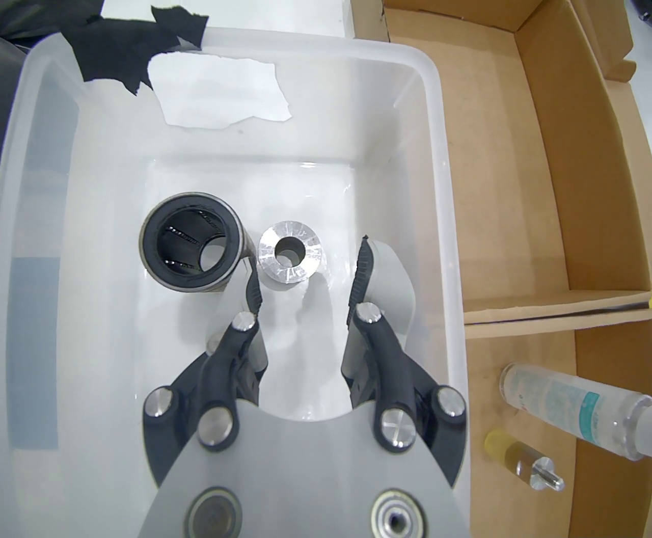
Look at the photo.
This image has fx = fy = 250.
- the spot at pixel (481, 35)-the spot at pixel (104, 447) closer to camera: The spot at pixel (104, 447).
- estimated depth of the spot at pixel (482, 416): 0.20 meters.
- viewer distance to the spot at pixel (119, 481): 0.16 meters.
- distance between the spot at pixel (482, 416) and the spot at pixel (481, 35): 0.39 meters.
- farthest of the spot at pixel (135, 286) and the spot at pixel (96, 144): The spot at pixel (135, 286).
- the spot at pixel (119, 481) to the spot at pixel (104, 447) dist: 0.03 meters.
- the spot at pixel (159, 51) to the spot at pixel (96, 144) straight line: 0.08 meters.
- the spot at pixel (159, 51) z-depth: 0.11 meters.
